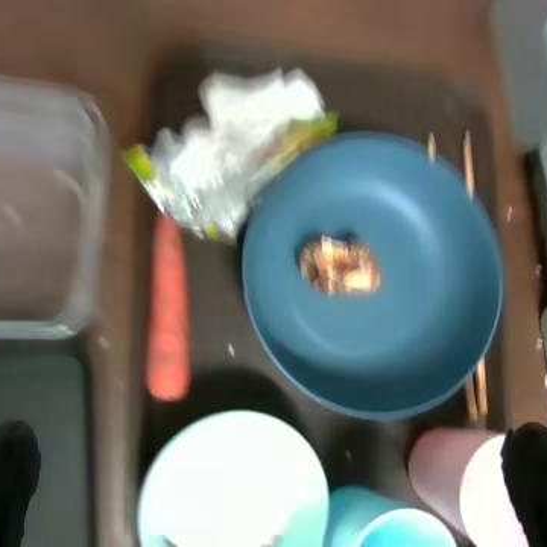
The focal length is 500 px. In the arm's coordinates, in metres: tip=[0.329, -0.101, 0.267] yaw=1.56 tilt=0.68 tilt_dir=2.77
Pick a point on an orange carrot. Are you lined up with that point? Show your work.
Orange carrot: pixel (169, 350)
Going straight down, the gripper lands at: (171, 383)
Offset right in the picture: about -0.002 m
Offset up in the picture: about 0.022 m
Picture right, in the arm's axes = (cos(yaw), sin(yaw)) = (cos(1.56), sin(1.56)) = (0.011, 1.000)
Picture up, in the arm's axes = (-sin(yaw), cos(yaw)) = (-1.000, 0.011)
Move = offset right * picture right + offset up * picture up = -0.002 * (0.011, 1.000) + 0.022 * (-1.000, 0.011) = (-0.022, -0.002) m
Goal = tip + move = (0.329, -0.101) + (-0.022, -0.002) = (0.307, -0.103) m
Length of the move = sqrt((-0.022)^2 + (-0.002)^2) = 0.022 m
Lined up (within 0.02 m)? 0.022 >= 0.02, so no
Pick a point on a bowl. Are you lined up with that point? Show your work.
Bowl: pixel (379, 350)
Going straight down, the gripper lands at: (171, 383)
Offset right in the picture: about 0.164 m
Offset up in the picture: about 0.025 m
Picture right, in the arm's axes = (cos(yaw), sin(yaw)) = (cos(1.56), sin(1.56)) = (0.011, 1.000)
Picture up, in the arm's axes = (-sin(yaw), cos(yaw)) = (-1.000, 0.011)
Move = offset right * picture right + offset up * picture up = 0.164 * (0.011, 1.000) + 0.025 * (-1.000, 0.011) = (-0.023, 0.164) m
Goal = tip + move = (0.329, -0.101) + (-0.023, 0.164) = (0.306, 0.063) m
Length of the move = sqrt((-0.023)^2 + 0.164^2) = 0.166 m
Lined up (within 0.02 m)? 0.166 >= 0.02, so no
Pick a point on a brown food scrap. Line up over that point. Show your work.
Brown food scrap: pixel (338, 263)
Going straight down, the gripper lands at: (171, 383)
Offset right in the picture: about 0.119 m
Offset up in the picture: about 0.088 m
Picture right, in the arm's axes = (cos(yaw), sin(yaw)) = (cos(1.56), sin(1.56)) = (0.011, 1.000)
Picture up, in the arm's axes = (-sin(yaw), cos(yaw)) = (-1.000, 0.011)
Move = offset right * picture right + offset up * picture up = 0.119 * (0.011, 1.000) + 0.088 * (-1.000, 0.011) = (-0.087, 0.120) m
Goal = tip + move = (0.329, -0.101) + (-0.087, 0.120) = (0.242, 0.019) m
Length of the move = sqrt((-0.087)^2 + 0.120^2) = 0.148 m
Lined up already (within 0.02 m)? 0.148 >= 0.02, so no
